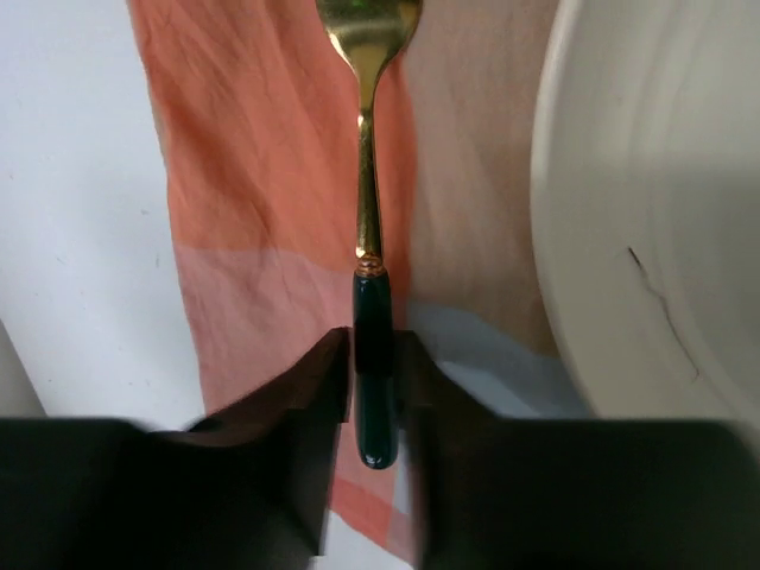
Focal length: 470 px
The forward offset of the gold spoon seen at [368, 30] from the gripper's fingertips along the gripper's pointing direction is 3.4 cm.
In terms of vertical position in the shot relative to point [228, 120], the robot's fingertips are further down.
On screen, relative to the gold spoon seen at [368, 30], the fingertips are lower.
